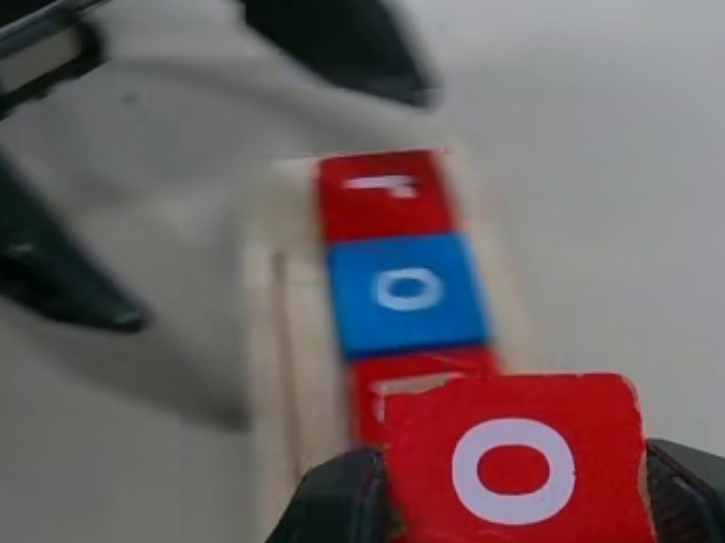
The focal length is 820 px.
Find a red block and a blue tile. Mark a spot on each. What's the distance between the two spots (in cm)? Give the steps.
Red block: at (523, 541), depth ≈ 8.8 cm
Blue tile: at (405, 294), depth ≈ 17.5 cm
Offset across the image ≈ 4.0 cm
Depth offset = 17.5 − 8.8 = 8.7 cm
Distance = √(offset across the image² + depth offset²) = √(4.0² + 8.7²) = 9.6 cm
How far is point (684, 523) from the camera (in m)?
0.082
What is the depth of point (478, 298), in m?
0.175
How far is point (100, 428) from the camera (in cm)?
16.4
